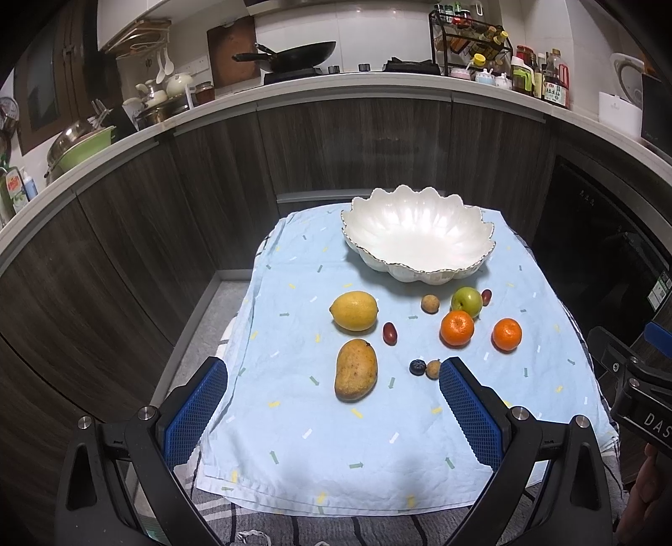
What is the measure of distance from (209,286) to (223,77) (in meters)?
1.076

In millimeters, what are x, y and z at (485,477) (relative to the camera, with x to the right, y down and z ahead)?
(165, 206, 184)

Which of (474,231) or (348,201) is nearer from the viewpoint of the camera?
(474,231)

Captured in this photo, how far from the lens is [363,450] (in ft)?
0.768

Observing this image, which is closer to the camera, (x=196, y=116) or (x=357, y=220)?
(x=357, y=220)

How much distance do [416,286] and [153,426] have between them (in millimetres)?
399

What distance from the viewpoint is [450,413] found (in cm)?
25.0

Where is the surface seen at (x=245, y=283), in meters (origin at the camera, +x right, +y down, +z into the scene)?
(-0.403, -0.010, 1.152)

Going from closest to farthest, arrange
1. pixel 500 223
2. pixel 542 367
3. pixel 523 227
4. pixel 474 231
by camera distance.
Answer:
pixel 542 367, pixel 474 231, pixel 500 223, pixel 523 227

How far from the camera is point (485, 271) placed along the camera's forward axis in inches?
16.13

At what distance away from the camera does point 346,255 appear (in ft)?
1.565

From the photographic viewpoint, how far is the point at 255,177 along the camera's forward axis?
2.628ft

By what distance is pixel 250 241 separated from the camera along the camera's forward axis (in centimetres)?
100.0

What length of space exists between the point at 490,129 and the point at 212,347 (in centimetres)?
124.7

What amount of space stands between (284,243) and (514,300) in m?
0.446

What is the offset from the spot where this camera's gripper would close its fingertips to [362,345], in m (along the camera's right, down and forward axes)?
(0.035, 0.035, 0.168)

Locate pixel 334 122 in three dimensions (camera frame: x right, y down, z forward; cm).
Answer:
(0.6, -47.9, 65.2)

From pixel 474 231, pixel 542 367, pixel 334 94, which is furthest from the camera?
pixel 334 94

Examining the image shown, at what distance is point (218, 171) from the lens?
788mm

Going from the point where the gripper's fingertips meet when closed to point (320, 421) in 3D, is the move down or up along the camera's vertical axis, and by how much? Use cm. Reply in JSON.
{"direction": "down", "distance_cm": 11.8}

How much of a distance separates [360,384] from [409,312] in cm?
14.7

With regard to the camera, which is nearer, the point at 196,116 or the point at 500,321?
the point at 500,321

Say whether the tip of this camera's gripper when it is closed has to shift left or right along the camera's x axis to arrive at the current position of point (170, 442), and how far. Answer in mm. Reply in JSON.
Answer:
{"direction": "left", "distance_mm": 48}

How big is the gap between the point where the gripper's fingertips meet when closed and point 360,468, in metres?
0.181

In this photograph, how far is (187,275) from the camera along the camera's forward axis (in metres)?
0.916

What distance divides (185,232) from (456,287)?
0.952 meters

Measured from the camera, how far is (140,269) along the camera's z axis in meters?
0.654
